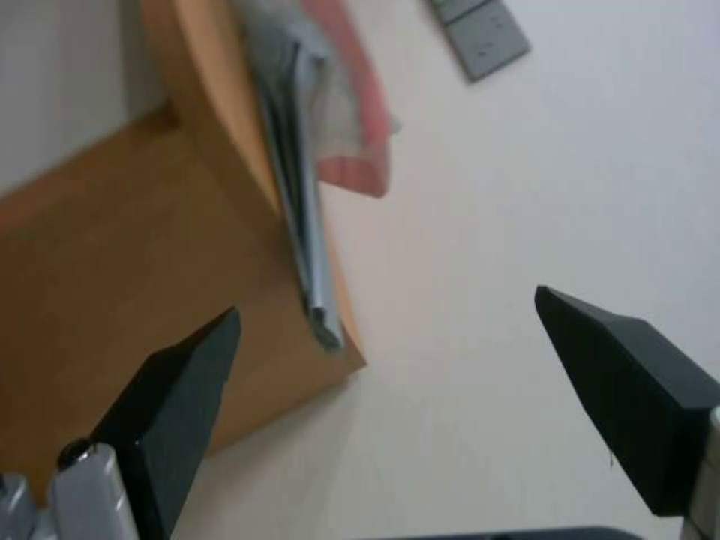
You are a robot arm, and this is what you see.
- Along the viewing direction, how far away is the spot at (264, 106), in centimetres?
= 20.2
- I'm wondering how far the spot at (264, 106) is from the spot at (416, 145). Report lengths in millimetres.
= 316
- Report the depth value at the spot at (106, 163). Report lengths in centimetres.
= 13.3
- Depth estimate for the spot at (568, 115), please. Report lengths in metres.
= 0.452
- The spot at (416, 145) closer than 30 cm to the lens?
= No.
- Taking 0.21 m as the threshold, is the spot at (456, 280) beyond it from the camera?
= Yes.
